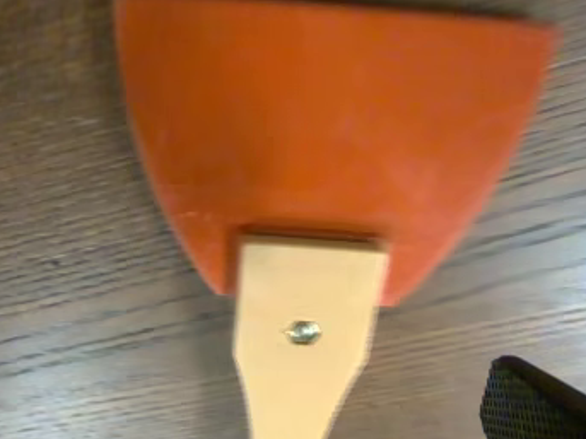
The depth at the surface at (x=55, y=76) is 128 mm.
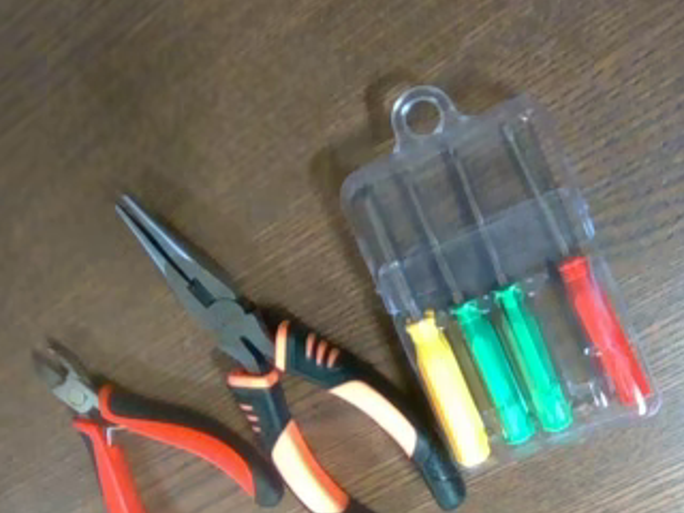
The depth at the surface at (x=163, y=486) is 282 mm.
